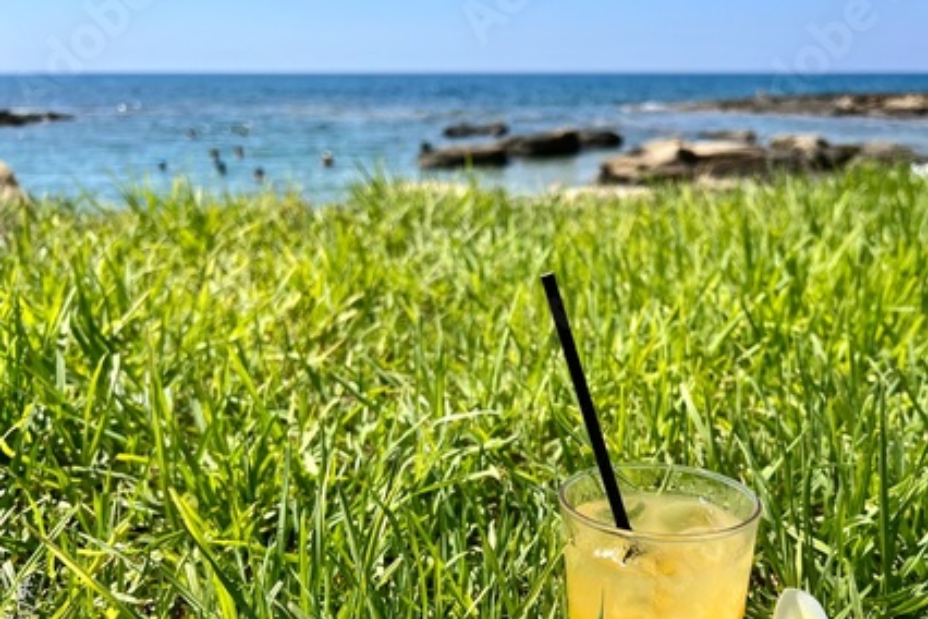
For this image, determine the depth of the glass of orange juice located at x=656, y=583.
a. 13.3 cm
b. 60.2 cm
c. 28.3 cm
=> b. 60.2 cm
